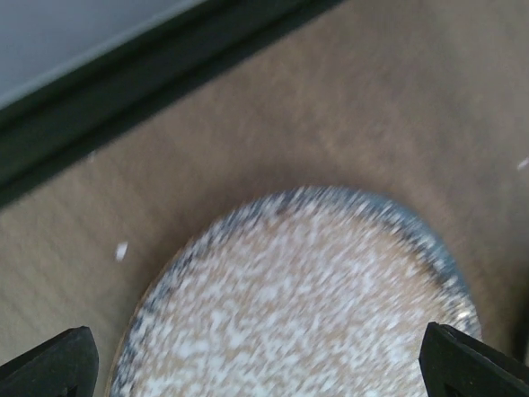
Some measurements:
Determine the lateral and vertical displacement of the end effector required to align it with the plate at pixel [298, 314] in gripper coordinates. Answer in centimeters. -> To center the plate at pixel [298, 314] on the tool axis, the gripper moves 2.6 centimeters right and 8.0 centimeters down.
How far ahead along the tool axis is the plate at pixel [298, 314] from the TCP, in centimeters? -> Moving straight along its axis, the tool tip reaches the level of the plate at pixel [298, 314] after 10.8 centimeters.
